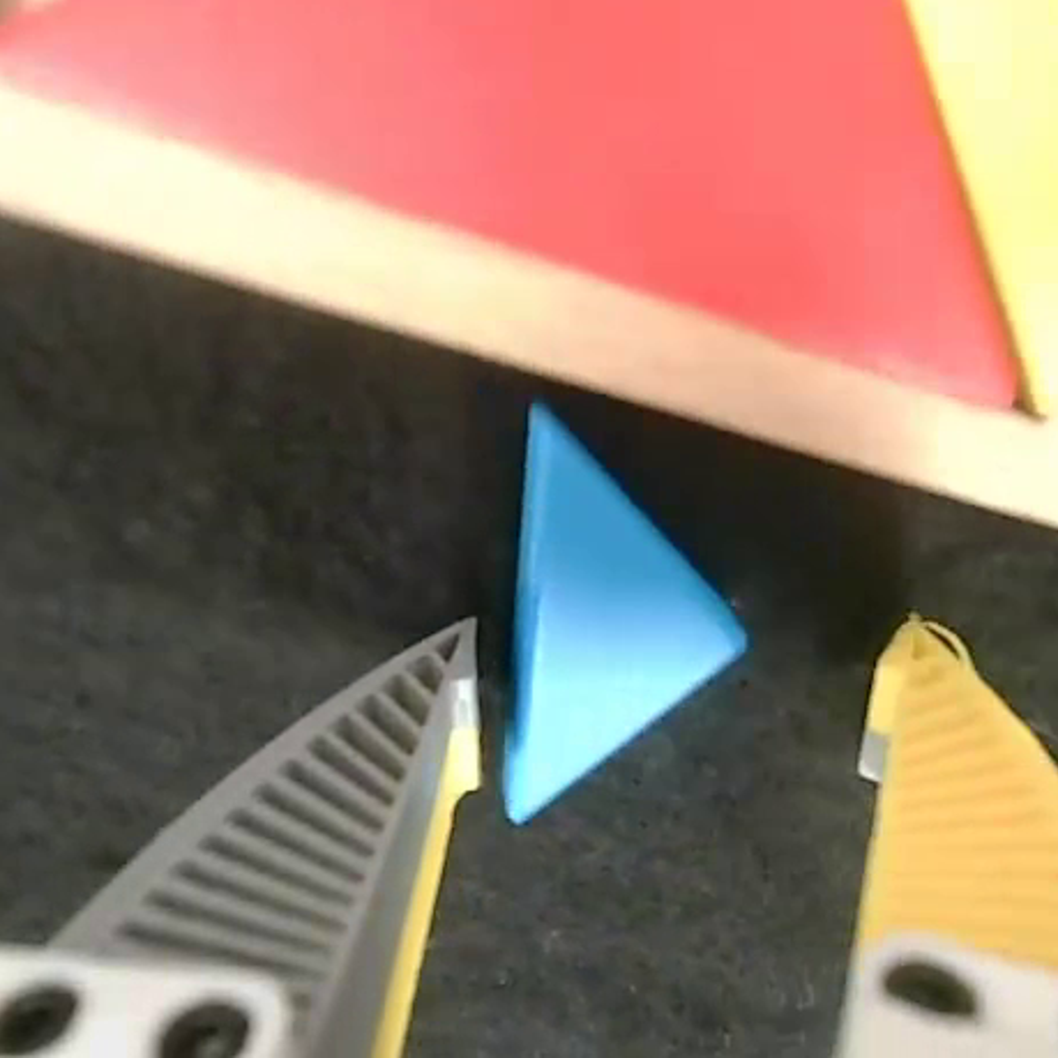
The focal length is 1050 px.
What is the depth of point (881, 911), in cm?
8.4
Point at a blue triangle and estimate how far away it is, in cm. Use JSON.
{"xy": [607, 623], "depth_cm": 11.3}
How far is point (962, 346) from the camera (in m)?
0.104
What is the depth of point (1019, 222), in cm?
9.9
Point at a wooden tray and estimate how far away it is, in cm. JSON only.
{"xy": [526, 319], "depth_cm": 10.3}
